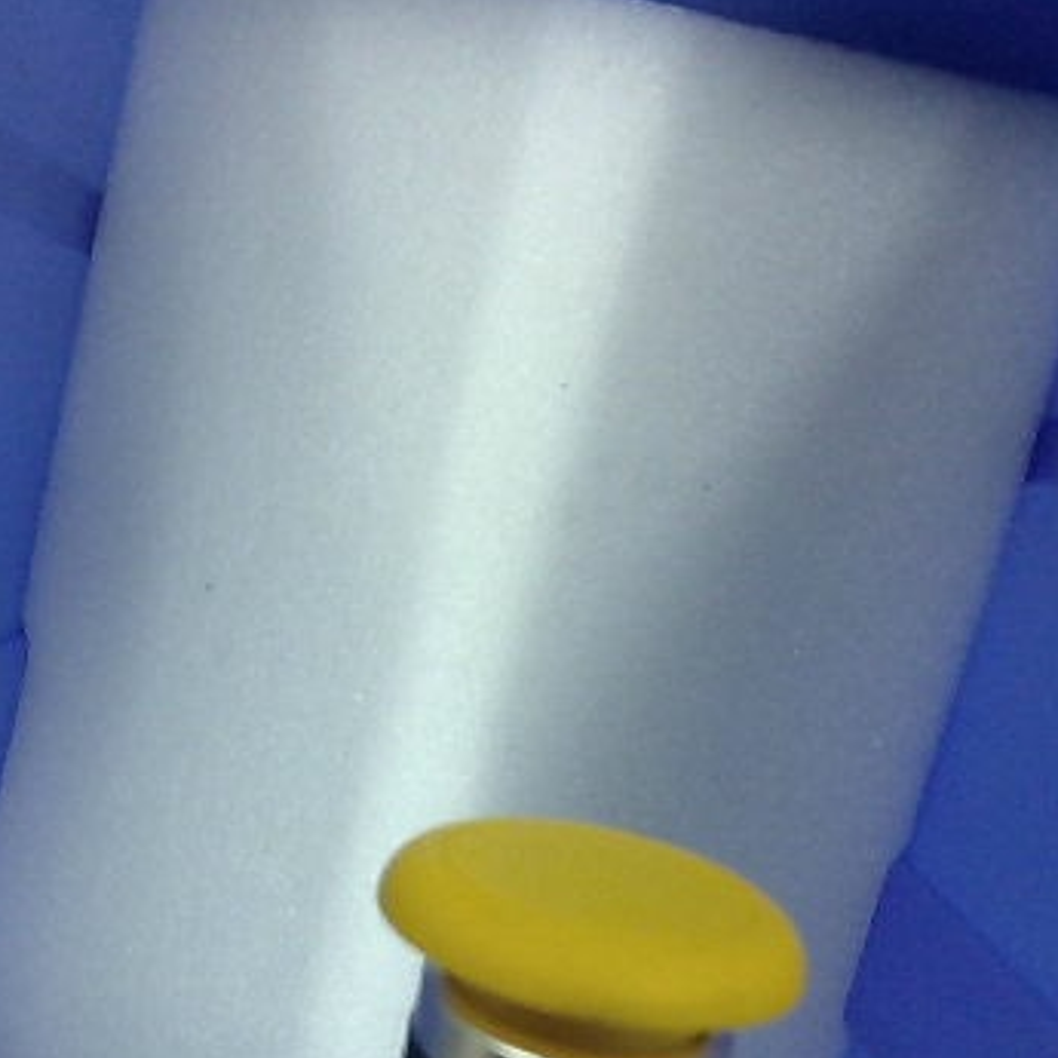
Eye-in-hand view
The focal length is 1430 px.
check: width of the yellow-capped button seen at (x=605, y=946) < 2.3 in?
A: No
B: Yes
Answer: B
